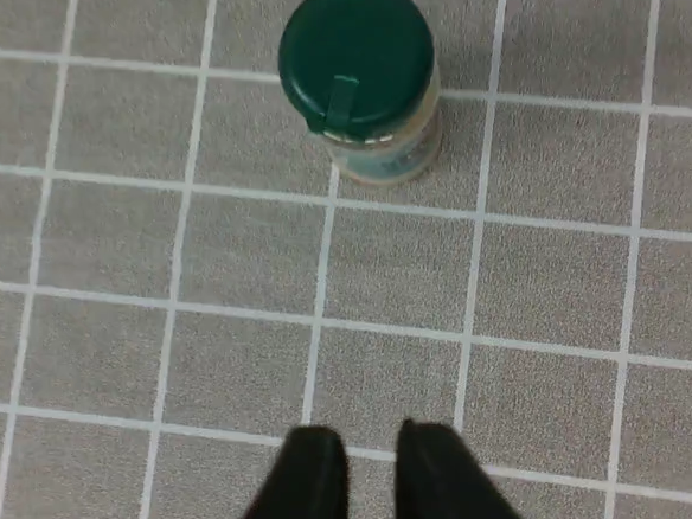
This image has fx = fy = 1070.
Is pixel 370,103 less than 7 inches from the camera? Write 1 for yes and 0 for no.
0
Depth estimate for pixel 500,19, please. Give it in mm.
358 millimetres.
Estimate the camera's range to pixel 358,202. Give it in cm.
35.7 centimetres.
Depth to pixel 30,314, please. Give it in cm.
36.7 centimetres.
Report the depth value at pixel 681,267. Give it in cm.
34.5 centimetres.
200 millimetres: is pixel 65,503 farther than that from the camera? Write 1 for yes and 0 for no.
1
